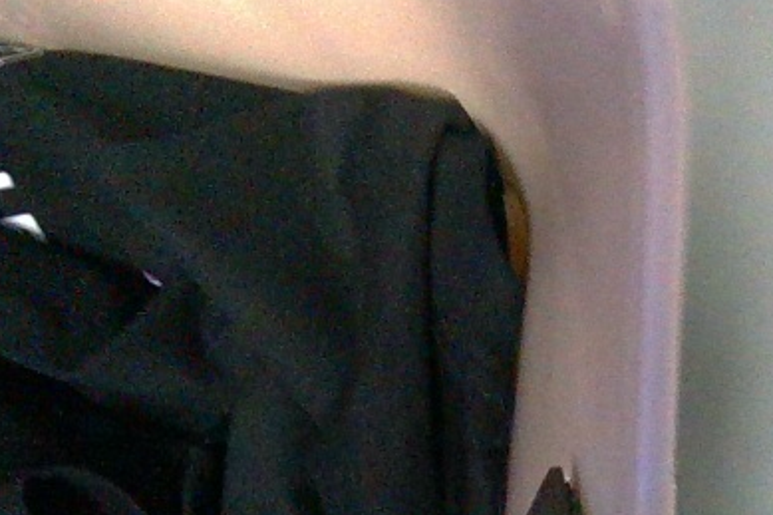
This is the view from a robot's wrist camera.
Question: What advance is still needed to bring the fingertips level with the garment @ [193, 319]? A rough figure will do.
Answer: ~4 in.

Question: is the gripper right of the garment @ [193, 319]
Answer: Yes.

